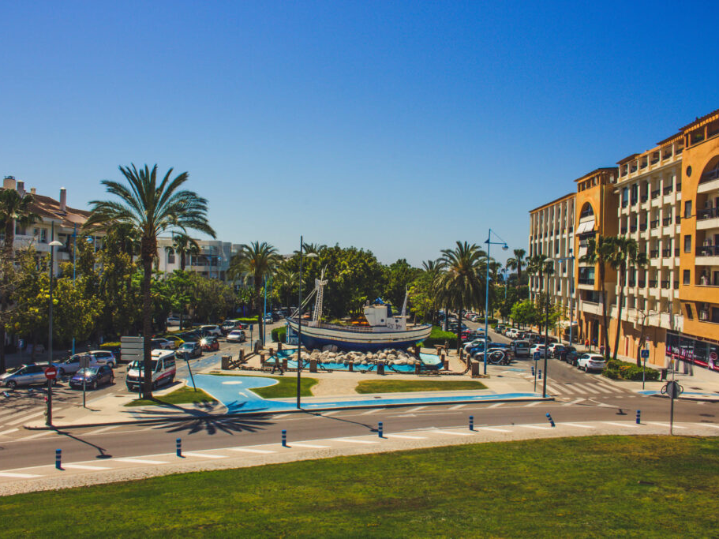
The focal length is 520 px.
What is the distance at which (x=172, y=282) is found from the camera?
69701 mm

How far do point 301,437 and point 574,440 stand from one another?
12.3 m

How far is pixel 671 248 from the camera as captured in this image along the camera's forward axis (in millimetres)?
50932

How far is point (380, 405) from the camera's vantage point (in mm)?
31024

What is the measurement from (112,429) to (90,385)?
434 inches

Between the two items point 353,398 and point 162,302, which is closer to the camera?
point 353,398

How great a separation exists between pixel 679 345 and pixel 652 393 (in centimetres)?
1610

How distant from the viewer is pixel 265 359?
48002mm

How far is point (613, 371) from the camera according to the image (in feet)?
143

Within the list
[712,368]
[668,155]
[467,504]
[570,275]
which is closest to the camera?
[467,504]

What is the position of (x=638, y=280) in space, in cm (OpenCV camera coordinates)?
(3010, 120, 5646)

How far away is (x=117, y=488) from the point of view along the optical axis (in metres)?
16.7

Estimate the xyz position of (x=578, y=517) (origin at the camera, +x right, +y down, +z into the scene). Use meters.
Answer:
(5.97, 6.74, 14.24)

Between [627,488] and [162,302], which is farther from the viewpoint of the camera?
[162,302]

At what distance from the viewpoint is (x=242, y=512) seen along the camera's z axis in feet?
47.8

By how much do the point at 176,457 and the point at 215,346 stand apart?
35141 mm

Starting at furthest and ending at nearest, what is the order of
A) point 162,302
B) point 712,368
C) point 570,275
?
point 570,275, point 162,302, point 712,368

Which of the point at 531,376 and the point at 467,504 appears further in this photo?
the point at 531,376

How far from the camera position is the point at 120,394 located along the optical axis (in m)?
32.8

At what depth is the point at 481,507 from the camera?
49.1 ft

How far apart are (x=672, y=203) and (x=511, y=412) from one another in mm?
33141

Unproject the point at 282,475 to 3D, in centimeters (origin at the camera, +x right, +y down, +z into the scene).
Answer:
(-273, 727, 1839)

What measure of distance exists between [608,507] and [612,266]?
4179cm
